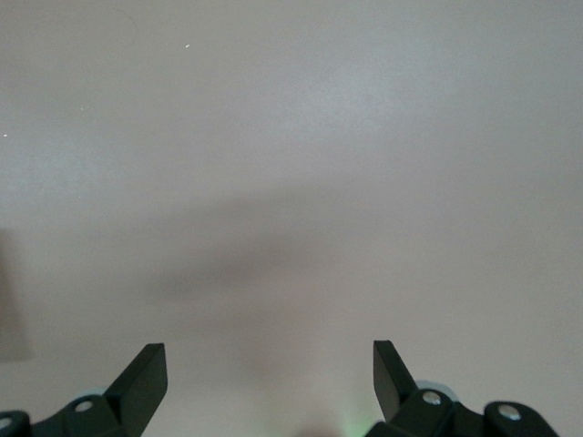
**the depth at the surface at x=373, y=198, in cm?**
58.0

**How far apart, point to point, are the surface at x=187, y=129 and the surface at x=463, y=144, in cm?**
44.0

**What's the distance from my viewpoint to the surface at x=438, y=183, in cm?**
57.1

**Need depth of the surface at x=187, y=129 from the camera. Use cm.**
56.4

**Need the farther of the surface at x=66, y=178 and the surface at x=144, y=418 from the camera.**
surface at x=66, y=178

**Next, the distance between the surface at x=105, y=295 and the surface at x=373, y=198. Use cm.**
50.3

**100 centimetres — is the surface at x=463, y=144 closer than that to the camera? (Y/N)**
Y.

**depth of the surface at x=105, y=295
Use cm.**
63.1

